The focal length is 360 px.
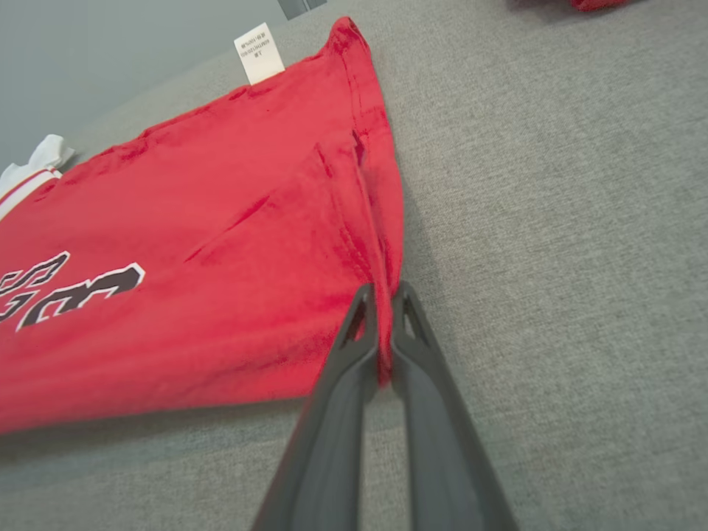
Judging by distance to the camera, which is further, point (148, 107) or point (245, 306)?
point (148, 107)

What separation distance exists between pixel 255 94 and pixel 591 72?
0.199 meters

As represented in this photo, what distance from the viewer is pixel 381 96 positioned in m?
0.198

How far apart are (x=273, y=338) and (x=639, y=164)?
0.154 meters

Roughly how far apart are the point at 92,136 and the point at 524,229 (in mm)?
396

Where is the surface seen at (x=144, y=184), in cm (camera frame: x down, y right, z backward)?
(-5.2, -13.4, -23.5)

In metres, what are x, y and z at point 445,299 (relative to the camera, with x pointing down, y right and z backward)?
(0.013, 0.035, -0.136)

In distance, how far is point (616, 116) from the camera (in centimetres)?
14.7

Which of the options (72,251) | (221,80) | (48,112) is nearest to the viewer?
(72,251)

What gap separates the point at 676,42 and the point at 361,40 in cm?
16.6

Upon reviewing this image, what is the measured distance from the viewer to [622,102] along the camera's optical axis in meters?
0.149

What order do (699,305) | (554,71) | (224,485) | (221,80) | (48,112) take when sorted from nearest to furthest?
(699,305) → (224,485) → (554,71) → (221,80) → (48,112)

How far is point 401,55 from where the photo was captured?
0.223 meters

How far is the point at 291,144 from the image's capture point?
0.202 m

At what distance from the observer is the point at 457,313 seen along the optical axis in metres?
0.132

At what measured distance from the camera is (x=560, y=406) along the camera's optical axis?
0.358 feet

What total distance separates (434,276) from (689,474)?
0.094 meters

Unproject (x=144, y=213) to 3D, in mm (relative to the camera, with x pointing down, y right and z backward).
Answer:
(-30, -120, -212)

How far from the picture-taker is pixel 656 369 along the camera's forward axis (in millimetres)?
104

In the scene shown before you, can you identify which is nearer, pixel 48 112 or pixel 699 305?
pixel 699 305

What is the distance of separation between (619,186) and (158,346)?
0.189 m

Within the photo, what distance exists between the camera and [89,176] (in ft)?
0.903

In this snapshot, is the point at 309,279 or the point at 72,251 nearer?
the point at 309,279
